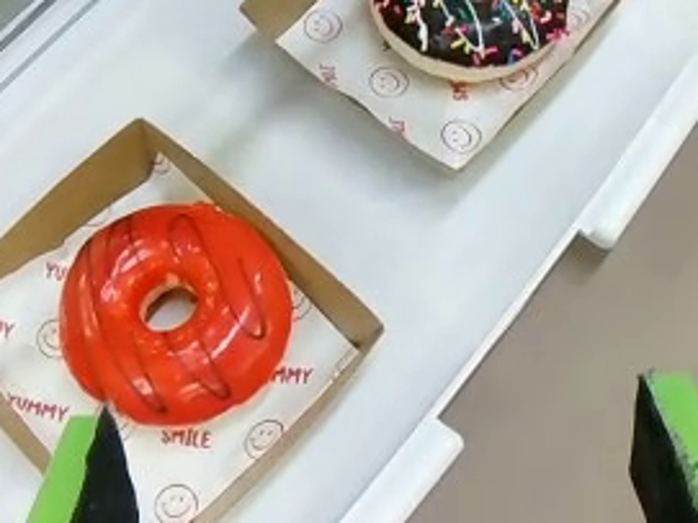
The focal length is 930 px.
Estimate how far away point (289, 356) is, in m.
0.374
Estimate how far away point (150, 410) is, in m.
0.336
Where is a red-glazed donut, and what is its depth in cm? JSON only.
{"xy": [194, 372], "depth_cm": 33.8}
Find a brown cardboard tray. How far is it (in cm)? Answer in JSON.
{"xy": [127, 155], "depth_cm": 39.7}
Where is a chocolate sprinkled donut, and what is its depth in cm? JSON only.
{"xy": [498, 19], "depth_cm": 41.3}
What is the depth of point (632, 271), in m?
0.393
